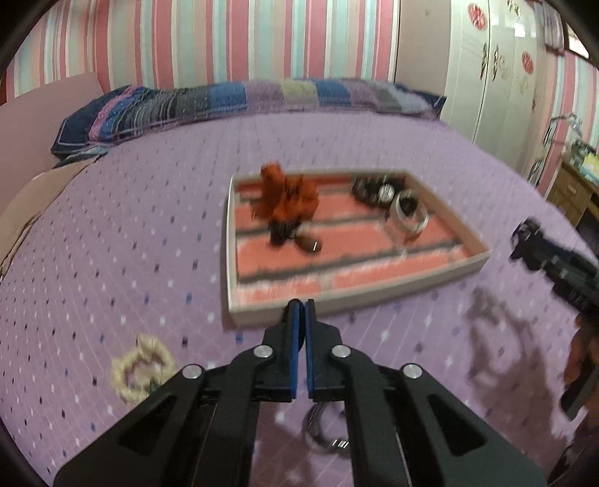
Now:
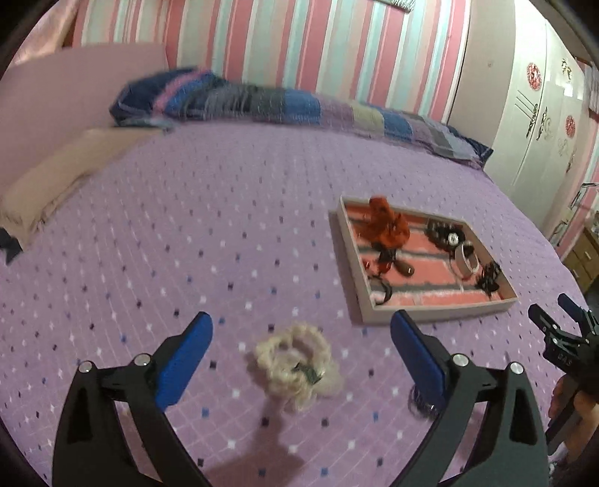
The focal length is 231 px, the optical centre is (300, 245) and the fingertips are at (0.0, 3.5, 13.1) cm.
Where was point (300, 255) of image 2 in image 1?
[182, 255]
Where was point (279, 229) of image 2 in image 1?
[168, 230]
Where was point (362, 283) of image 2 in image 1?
[227, 278]
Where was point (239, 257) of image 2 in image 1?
[125, 270]
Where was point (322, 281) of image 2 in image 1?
[198, 281]
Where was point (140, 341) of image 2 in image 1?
[54, 364]
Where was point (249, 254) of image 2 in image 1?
[134, 265]
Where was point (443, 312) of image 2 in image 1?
[364, 295]
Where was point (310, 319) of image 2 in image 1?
[176, 328]
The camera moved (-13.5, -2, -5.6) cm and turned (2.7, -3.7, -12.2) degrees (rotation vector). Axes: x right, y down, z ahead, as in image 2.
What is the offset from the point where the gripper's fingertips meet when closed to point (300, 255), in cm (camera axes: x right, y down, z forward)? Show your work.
Same point in image 1: (182, 255)
Lens distortion: too large to triangulate
Depth ≈ 33.0 cm
Right of the camera = (x - centre x) * depth / focal length = (300 - 300) * 33.0 / 231 = 0.0 cm
Down from the camera = (y - centre y) * depth / focal length = (255 - 245) * 33.0 / 231 = 1.4 cm
Offset = (right, down, depth) - fingertips = (0.0, 1.4, 33.0) - (0.0, 3.5, 13.1) = (0.0, -2.1, 19.9) cm
If I closed now, would that point be between the fingertips? no
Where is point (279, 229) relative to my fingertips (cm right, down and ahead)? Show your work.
Same point in image 1: (168, 230)
Lens distortion: too large to triangulate
Depth ≈ 37.2 cm
Right of the camera = (x - centre x) * depth / focal length = (279 - 300) * 37.2 / 231 = -3.4 cm
Down from the camera = (y - centre y) * depth / focal length = (229 - 245) * 37.2 / 231 = -2.6 cm
Offset = (right, down, depth) - fingertips = (-3.4, -2.6, 37.2) - (0.0, 3.5, 13.1) = (-3.4, -6.1, 24.1) cm
If I closed now, would that point be between the fingertips? no
